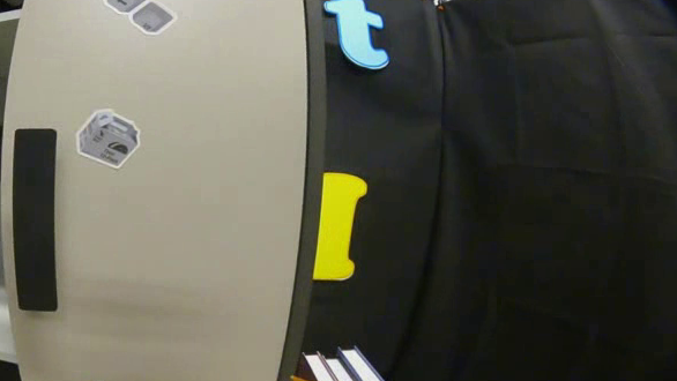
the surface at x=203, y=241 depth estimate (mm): 283
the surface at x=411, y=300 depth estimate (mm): 1092
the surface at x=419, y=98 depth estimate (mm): 1074
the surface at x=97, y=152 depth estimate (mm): 236
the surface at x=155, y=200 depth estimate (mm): 261
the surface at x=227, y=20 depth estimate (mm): 284
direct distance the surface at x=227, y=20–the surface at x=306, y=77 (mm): 90
